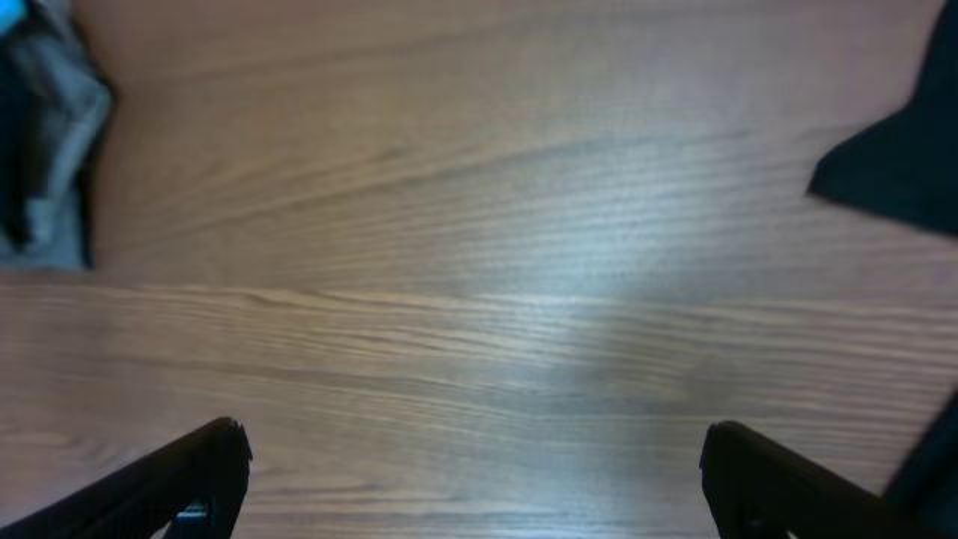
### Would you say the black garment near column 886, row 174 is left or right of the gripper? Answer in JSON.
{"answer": "right"}

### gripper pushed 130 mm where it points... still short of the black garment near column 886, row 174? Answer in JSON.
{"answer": true}

